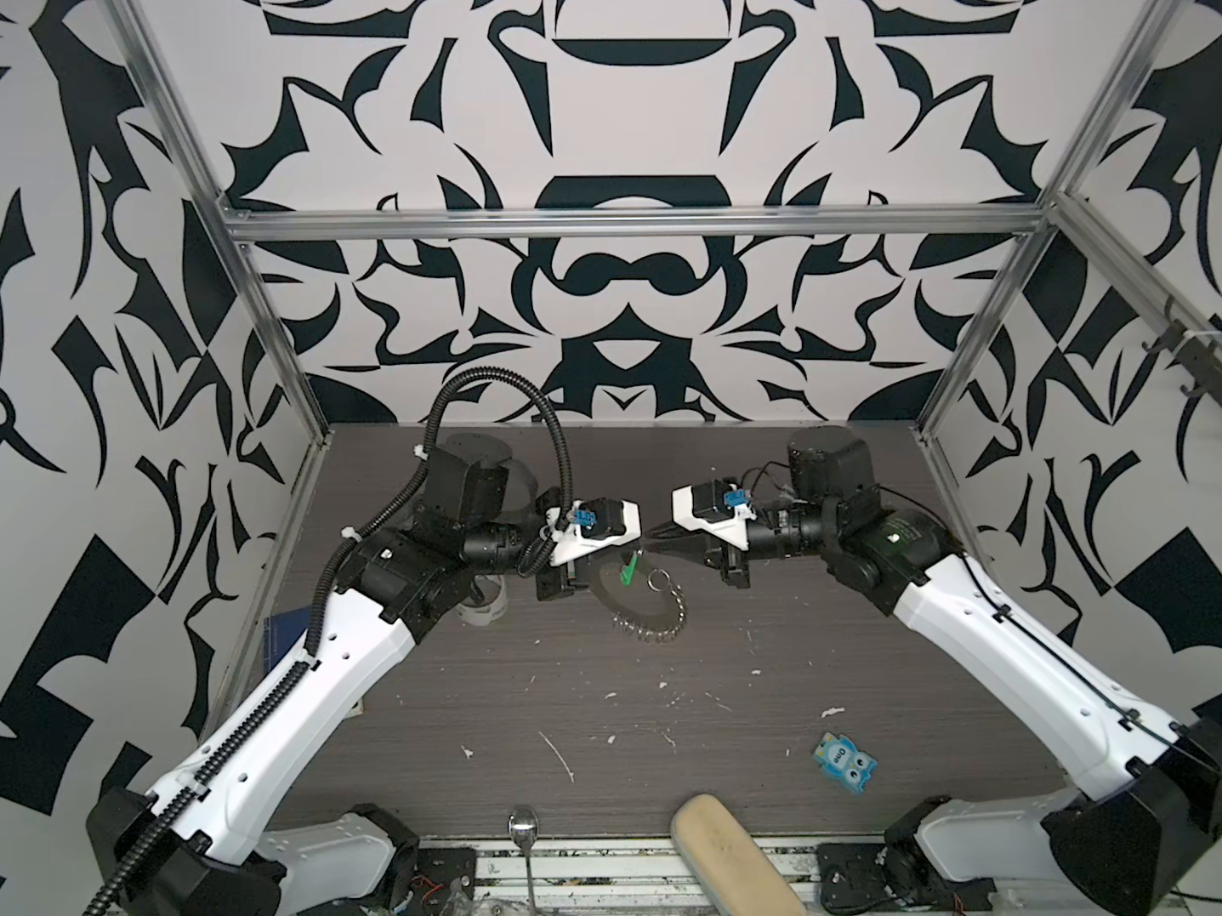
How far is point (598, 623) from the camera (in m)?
0.792
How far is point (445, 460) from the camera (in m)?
0.511
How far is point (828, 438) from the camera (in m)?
0.564
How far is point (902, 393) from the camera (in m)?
1.218
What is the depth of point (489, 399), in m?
1.222
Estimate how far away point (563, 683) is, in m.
0.915
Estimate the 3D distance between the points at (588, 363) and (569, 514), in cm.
68.3
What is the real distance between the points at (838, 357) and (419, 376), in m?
0.768
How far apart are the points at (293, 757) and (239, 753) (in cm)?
3.8
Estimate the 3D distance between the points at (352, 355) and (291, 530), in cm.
32.8
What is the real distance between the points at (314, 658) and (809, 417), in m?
1.058
